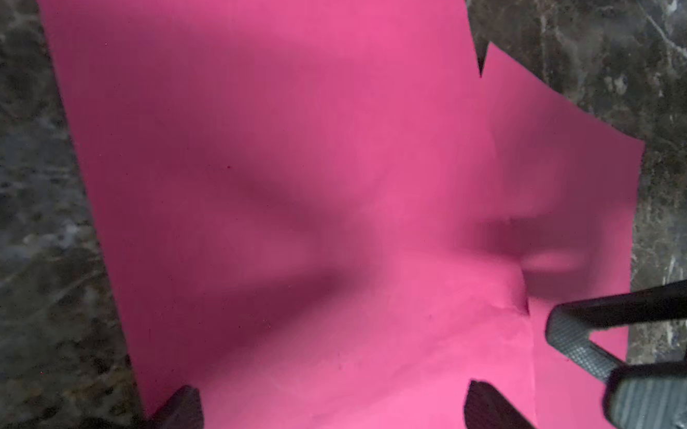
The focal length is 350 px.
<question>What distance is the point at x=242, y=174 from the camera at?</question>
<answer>10cm.</answer>
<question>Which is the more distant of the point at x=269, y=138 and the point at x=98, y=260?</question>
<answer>The point at x=269, y=138.</answer>
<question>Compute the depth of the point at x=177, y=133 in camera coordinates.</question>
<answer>9cm.</answer>
